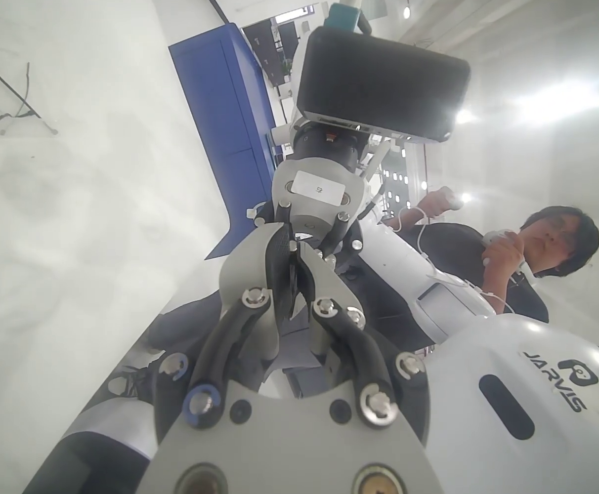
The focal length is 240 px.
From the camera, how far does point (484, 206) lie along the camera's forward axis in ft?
15.53

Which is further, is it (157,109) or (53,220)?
(157,109)

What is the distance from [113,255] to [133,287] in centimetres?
4.8

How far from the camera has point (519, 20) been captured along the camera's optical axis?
3.25m

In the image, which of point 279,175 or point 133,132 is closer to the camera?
point 279,175

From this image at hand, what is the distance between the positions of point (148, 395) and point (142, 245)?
0.72m

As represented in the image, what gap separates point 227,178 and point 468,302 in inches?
26.70

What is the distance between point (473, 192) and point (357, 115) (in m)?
6.15

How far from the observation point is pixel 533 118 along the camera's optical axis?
11.389 ft

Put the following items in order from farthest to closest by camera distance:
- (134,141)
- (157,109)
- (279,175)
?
(157,109), (134,141), (279,175)

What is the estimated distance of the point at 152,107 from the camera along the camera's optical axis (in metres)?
0.43

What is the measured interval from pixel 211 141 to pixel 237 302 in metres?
0.70

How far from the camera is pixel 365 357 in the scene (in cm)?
7.1

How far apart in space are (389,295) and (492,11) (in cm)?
558.9

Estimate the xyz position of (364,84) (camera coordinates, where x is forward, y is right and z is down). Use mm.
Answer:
(91, 26, -64)

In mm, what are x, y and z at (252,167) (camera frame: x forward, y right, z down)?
(716, -143, -241)

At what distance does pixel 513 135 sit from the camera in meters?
3.86

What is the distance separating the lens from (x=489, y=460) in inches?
7.98

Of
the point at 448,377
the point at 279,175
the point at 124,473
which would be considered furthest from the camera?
the point at 124,473

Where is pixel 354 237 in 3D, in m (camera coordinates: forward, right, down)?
(0.182, 0.042, -0.007)

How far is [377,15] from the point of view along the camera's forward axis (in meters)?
5.28

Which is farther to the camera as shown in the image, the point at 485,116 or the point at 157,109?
the point at 485,116

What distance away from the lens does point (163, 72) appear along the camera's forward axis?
48.8 cm
